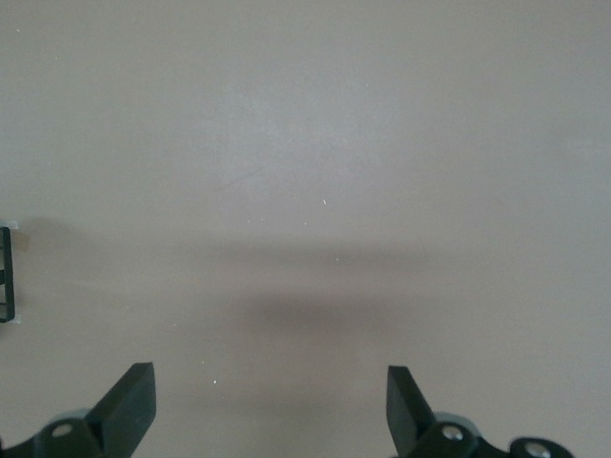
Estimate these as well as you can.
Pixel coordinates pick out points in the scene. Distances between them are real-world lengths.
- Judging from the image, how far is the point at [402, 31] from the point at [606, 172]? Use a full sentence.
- The Euclidean distance from the point at [402, 31] to the point at [606, 172] measures 332 mm.
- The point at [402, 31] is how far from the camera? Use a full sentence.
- In camera coordinates, the point at [402, 31] has a depth of 504 mm.
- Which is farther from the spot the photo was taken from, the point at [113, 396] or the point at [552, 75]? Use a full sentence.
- Ranking the point at [113, 396] and the point at [552, 75] by depth, the farther comes out as the point at [552, 75].
